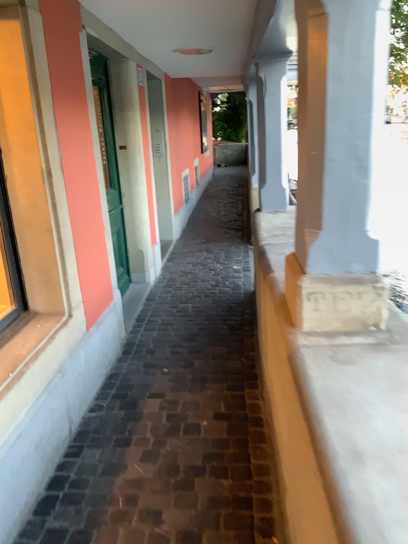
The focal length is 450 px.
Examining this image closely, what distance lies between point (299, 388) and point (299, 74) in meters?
0.90

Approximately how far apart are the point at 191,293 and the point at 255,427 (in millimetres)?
1963

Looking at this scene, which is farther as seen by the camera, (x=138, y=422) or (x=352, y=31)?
(x=138, y=422)

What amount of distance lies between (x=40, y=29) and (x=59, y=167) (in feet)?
1.92

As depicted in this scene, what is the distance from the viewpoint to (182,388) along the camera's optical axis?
253 cm

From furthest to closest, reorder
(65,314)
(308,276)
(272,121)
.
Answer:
(272,121) → (65,314) → (308,276)

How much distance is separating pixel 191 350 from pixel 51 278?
1131 mm

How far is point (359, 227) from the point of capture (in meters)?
1.44

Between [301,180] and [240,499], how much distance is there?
122 centimetres

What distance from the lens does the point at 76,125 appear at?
2.43 metres

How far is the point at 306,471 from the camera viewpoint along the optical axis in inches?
52.6

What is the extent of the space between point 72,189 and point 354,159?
1475mm

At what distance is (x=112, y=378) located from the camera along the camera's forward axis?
8.72 ft

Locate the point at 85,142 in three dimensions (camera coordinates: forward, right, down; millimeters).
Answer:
(2510, -654, -685)

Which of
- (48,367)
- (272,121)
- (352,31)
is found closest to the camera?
(352,31)

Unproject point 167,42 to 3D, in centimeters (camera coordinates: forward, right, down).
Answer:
(362, -28, -179)

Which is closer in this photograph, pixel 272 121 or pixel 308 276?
pixel 308 276

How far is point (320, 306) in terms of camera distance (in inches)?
58.0

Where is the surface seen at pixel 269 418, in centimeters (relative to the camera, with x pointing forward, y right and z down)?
(171, 25, 58)

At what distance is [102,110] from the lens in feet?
12.3

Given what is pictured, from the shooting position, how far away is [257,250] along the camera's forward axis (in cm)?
257

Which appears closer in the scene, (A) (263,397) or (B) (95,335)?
(A) (263,397)

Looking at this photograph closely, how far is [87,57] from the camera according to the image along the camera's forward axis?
105 inches
